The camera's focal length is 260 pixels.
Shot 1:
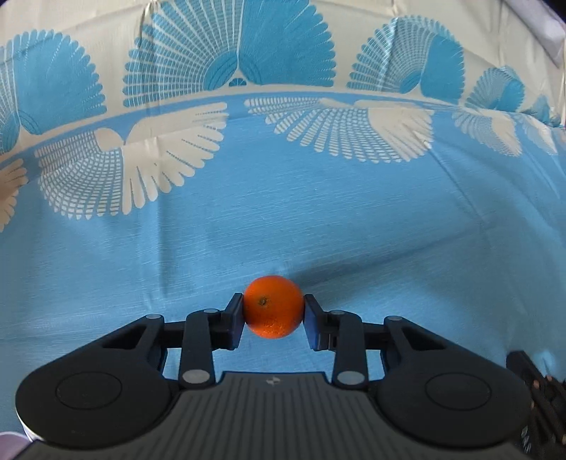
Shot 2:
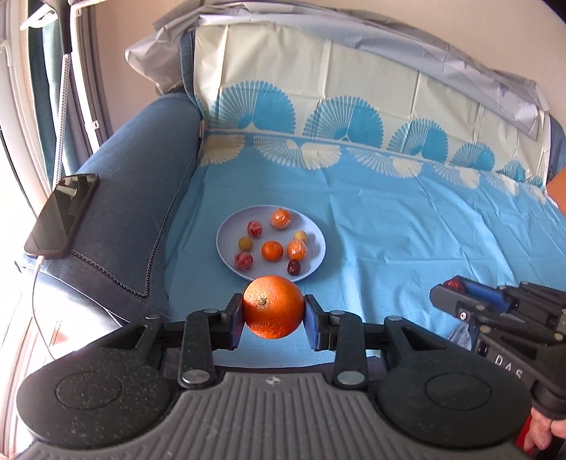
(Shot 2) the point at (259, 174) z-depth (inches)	26.5
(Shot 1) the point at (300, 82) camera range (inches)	12.2
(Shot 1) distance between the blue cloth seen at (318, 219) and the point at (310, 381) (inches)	6.7
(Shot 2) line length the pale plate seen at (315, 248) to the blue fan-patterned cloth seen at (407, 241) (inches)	8.9
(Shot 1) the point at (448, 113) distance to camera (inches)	13.5
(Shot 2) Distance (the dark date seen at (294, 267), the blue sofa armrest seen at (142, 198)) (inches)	11.0
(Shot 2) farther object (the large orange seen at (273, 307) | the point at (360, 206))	point at (360, 206)
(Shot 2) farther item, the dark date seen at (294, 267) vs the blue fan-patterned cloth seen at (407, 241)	blue fan-patterned cloth
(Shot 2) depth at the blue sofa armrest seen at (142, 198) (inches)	15.3
